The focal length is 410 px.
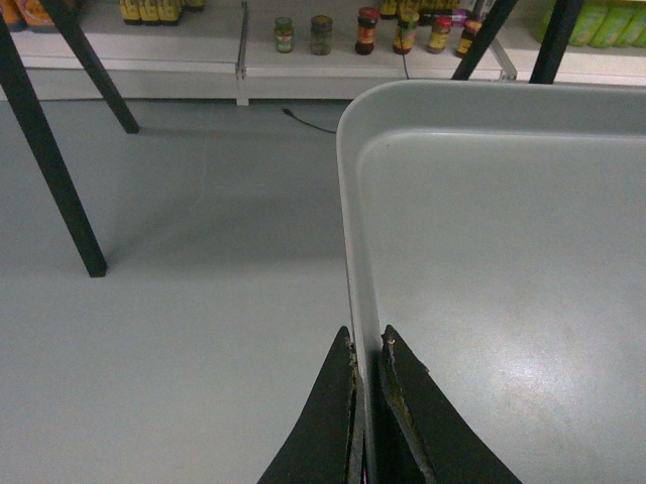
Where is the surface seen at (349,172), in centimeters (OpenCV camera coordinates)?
(0.6, -2.6, 13.5)

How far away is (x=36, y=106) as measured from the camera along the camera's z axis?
2.479 ft

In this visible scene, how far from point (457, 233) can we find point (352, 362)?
60 millimetres

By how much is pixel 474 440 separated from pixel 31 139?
3.165ft

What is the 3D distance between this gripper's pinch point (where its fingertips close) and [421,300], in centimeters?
2.0

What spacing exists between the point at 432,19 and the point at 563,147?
1.608 meters

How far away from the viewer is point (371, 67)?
1.338 metres

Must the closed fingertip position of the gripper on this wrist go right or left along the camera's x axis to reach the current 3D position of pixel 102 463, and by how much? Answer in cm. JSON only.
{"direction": "left", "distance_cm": 45.6}

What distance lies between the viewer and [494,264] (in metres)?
0.118

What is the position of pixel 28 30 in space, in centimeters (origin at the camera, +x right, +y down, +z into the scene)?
(-97.7, -71.3, 131.7)

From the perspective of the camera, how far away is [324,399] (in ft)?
0.235

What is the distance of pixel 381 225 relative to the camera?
12.5 centimetres

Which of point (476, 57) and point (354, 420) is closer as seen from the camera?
point (354, 420)

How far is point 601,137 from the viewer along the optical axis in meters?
0.161

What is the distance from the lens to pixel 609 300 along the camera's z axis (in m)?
0.125

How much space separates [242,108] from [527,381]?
57.92 inches

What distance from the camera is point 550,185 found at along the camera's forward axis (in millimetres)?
146

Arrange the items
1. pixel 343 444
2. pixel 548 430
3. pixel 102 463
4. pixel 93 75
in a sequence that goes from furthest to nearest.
pixel 93 75, pixel 102 463, pixel 548 430, pixel 343 444

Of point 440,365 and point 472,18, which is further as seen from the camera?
point 472,18

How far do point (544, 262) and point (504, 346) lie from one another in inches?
1.28

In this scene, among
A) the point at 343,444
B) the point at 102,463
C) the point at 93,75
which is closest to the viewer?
the point at 343,444

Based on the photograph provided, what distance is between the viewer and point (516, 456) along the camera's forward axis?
0.087m

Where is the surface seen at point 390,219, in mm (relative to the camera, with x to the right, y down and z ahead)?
(18, -10, 126)

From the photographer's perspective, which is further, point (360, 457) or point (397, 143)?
point (397, 143)

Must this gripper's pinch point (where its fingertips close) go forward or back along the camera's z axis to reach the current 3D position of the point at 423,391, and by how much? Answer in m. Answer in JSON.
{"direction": "back", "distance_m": 0.026}

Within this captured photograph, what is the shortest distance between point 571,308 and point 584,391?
2.4cm

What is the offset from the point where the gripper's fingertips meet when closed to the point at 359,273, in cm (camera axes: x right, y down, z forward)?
(-0.1, -1.6, 0.8)
